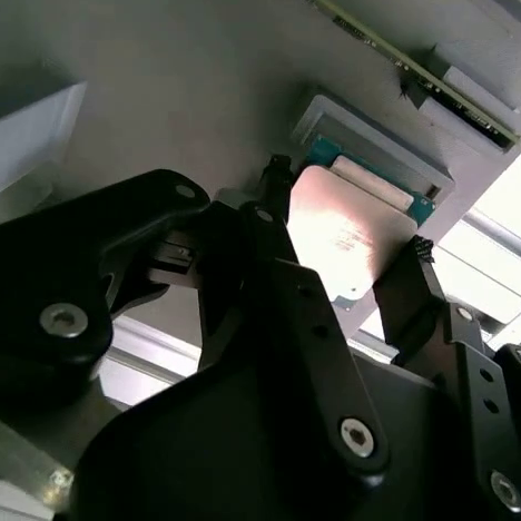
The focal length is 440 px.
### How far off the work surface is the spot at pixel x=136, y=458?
12 cm

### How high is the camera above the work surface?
16 cm

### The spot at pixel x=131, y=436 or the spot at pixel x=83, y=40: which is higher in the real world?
the spot at pixel x=131, y=436

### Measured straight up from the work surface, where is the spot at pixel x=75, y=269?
10 cm

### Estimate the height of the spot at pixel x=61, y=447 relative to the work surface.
12 cm

